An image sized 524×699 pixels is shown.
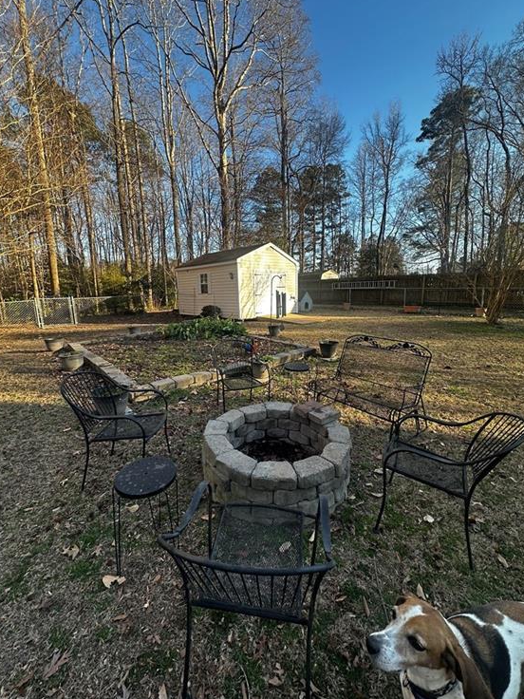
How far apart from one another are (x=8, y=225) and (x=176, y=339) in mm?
6604

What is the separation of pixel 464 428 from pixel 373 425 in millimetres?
998

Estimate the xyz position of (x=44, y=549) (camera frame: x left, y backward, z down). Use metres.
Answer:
(1.46, -2.09, 1.33)

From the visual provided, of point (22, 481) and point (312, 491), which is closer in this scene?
point (312, 491)

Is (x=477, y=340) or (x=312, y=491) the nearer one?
(x=312, y=491)

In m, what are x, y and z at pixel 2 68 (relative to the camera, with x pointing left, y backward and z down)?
(5.96, -6.96, -6.45)

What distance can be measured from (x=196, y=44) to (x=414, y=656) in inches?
754

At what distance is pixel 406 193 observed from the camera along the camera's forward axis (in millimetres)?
21567

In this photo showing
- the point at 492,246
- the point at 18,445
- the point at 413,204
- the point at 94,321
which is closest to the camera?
the point at 18,445

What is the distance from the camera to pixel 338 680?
1.40 metres

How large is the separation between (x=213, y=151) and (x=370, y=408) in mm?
17514

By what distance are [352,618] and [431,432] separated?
93.0 inches

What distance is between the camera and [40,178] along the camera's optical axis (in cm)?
863

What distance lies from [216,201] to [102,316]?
40.0 feet

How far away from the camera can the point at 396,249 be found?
24.3m

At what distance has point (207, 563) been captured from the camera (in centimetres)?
106

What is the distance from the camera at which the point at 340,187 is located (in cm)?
2376

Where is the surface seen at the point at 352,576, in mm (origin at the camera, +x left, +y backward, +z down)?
(-540, -1866, 1352)

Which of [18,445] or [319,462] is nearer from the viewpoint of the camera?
[319,462]

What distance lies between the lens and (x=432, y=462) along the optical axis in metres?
2.35

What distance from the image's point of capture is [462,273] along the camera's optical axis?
13.8 m

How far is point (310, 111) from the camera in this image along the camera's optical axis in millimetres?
17222

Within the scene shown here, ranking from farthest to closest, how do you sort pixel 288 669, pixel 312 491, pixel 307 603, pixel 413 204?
pixel 413 204, pixel 312 491, pixel 307 603, pixel 288 669
